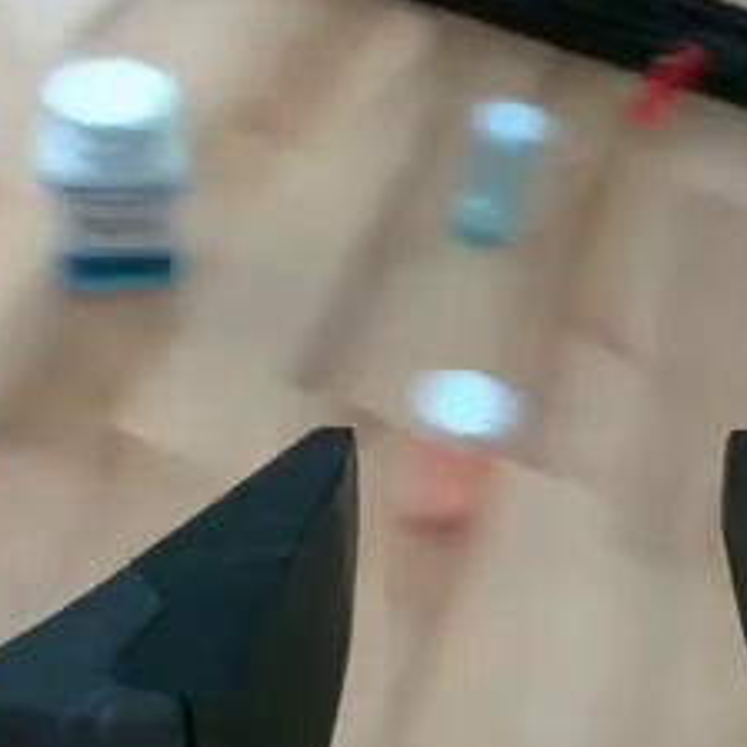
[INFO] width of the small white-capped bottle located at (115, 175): 5.0 cm.
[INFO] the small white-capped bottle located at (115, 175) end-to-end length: 8.7 cm.
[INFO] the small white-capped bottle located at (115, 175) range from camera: 37.5 cm.
